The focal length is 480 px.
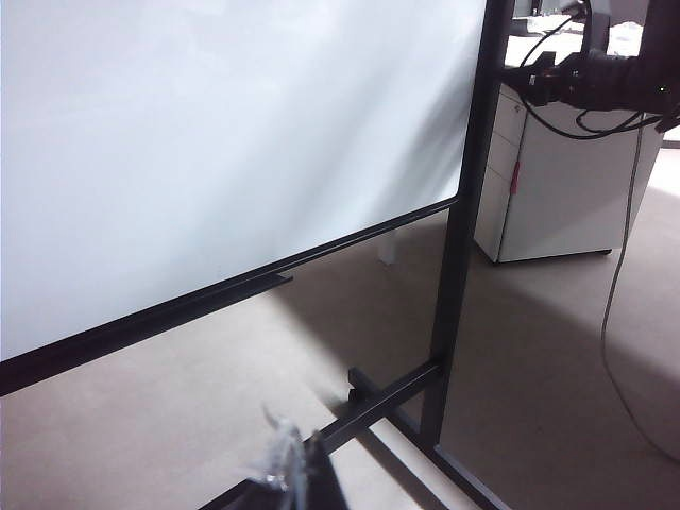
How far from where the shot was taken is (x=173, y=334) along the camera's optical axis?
1.59 metres

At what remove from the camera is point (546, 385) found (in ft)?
4.54

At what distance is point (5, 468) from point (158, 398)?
0.37 meters

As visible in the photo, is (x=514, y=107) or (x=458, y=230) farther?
(x=514, y=107)

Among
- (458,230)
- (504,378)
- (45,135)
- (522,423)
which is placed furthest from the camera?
(504,378)

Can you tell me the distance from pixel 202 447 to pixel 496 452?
2.394 ft

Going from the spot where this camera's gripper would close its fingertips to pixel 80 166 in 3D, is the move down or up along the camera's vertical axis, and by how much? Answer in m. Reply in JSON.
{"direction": "up", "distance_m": 0.109}

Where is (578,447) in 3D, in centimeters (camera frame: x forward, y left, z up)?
(120.6, -57.0, -47.7)

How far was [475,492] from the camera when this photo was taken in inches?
39.85

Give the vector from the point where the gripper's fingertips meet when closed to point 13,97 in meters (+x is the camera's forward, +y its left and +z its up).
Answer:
(0.238, 0.222, 0.148)

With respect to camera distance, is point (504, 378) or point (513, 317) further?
point (513, 317)

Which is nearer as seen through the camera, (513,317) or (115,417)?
(115,417)

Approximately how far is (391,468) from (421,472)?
70mm

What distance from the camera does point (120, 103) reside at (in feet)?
1.24

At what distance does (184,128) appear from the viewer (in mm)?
420

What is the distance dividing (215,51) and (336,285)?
144.0 centimetres

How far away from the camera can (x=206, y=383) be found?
4.594 feet

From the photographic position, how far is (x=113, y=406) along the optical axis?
1.33 metres

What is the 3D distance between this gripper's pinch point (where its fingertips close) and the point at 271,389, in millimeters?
1339

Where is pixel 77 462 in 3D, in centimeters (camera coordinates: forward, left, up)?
(117.8, 66.2, -50.3)

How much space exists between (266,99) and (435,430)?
0.84m

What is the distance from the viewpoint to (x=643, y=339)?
1548 millimetres

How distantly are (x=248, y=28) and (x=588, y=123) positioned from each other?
1.49 m

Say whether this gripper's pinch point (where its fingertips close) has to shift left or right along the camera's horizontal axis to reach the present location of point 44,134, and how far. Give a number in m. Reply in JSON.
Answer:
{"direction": "left", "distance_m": 0.215}

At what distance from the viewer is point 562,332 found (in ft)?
5.19

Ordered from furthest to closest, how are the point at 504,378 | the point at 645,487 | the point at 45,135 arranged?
the point at 504,378
the point at 645,487
the point at 45,135

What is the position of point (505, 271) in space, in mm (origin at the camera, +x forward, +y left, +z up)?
(1885, -609, -59)
